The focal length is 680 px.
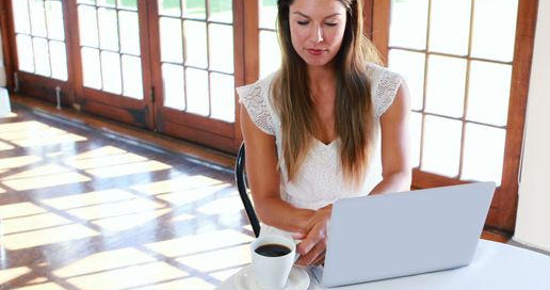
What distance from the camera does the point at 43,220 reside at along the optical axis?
3371 millimetres

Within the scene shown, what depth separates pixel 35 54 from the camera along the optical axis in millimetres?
5331

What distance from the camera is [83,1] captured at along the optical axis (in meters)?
4.78

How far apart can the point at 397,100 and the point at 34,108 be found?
4095mm

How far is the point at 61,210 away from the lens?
11.4ft

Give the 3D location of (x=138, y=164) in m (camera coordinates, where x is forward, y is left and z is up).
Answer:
(4.08, 0.82, -0.12)

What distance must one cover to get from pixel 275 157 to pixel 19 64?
171 inches

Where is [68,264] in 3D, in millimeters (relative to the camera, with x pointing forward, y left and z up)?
(2946, 886, -515)

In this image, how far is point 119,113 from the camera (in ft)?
15.7

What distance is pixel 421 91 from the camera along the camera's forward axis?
325cm

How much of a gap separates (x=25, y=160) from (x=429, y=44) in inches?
99.3

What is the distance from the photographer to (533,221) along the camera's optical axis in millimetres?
2862

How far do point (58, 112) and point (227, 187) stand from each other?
1963 millimetres

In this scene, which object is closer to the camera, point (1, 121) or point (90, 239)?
point (90, 239)

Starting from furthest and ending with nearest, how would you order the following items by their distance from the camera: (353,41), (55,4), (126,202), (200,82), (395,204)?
1. (55,4)
2. (200,82)
3. (126,202)
4. (353,41)
5. (395,204)

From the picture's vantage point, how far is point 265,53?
3.83m

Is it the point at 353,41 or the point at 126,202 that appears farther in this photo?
the point at 126,202

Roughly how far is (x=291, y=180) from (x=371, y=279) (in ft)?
1.83

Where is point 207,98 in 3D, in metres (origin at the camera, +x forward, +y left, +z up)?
(4.24, 0.42, 0.29)

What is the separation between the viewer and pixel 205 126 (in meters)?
4.27

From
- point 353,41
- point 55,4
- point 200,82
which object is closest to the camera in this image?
point 353,41

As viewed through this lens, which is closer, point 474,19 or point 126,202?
point 474,19

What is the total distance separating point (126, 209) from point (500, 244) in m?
2.42
